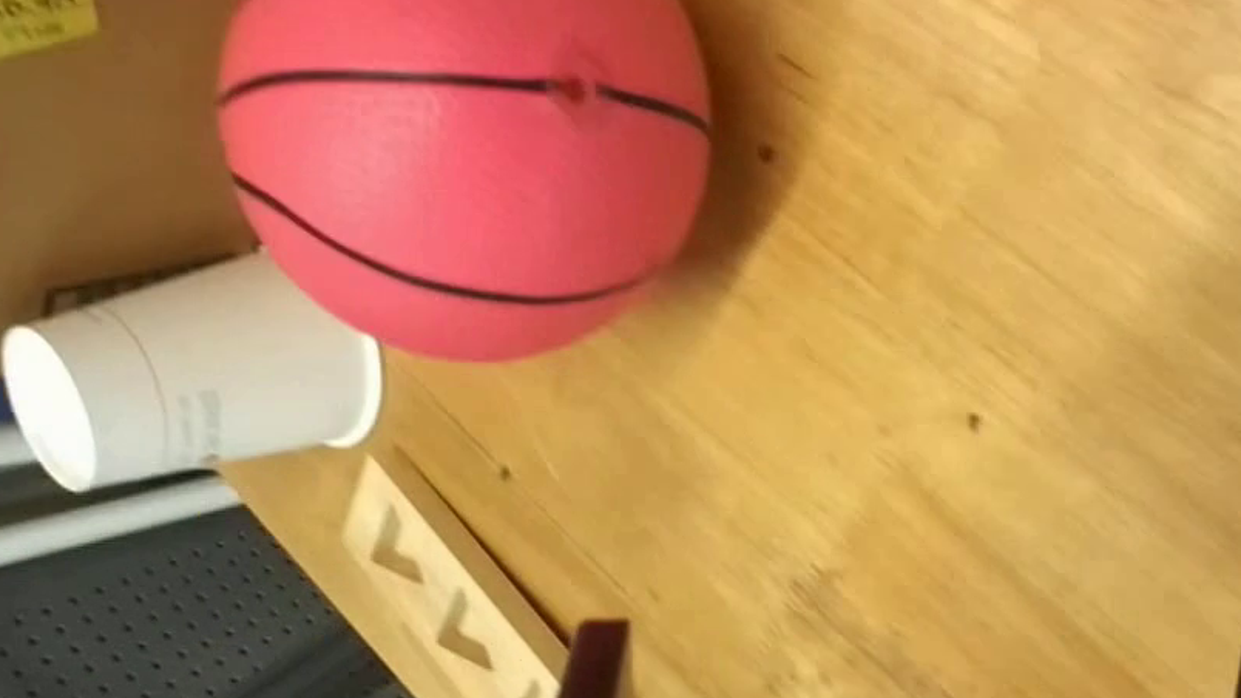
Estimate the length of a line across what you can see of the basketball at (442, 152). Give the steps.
Real size ≈ 10.9 cm
Edges: (226, 152), (709, 152)
Size in pixels = 709 - 226 = 483 px
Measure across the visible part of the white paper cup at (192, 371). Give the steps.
Real size ≈ 6.8 cm
Edges: (176, 278), (208, 463)
Size in pixels = sqrt((208 - 176)^2 + (463 - 278)^2) = 188 px
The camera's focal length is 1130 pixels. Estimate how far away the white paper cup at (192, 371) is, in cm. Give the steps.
Distance from the camera = focal length * real size / size in pixels = 1130 * 6.8 / 188 = 40.9 cm
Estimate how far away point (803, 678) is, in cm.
36.3
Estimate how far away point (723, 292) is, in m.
0.33
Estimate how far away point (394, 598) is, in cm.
46.7
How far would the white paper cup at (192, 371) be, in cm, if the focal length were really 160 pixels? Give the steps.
Distance from the camera = focal length * real size / size in pixels = 160 * 6.8 / 188 = 5.8 cm
